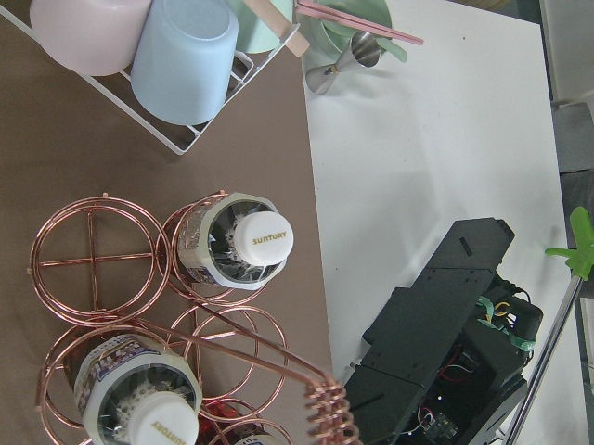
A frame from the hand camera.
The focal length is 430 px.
how far away is point [381, 233] from the tea bottle at [198, 252]
Report lengths in inches.
I'd say 17.6 in.
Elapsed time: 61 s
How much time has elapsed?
61 seconds
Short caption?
Tabletop with wire racks and robot hardware
Does the tea bottle at [198, 252] or point [391, 111] sit farther from the camera?
My answer is point [391, 111].
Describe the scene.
A view from above shows a brown surface beside a white one. On the brown side are a copper-coloured wire holder with bottles and a white rack with pastel cups. On the white side are a metal jigger, a green container and a black mechanical device with exposed wiring.
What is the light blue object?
It is an upside-down cup resting in a white wire rack.
Could you check which is nearer to the camera, point [490, 97] or point [440, 336]?
Point [440, 336], I think.
How far from the camera would you say point [43, 347] is? Report lengths in inches.
Roughly 14.4 in from the viewpoint.
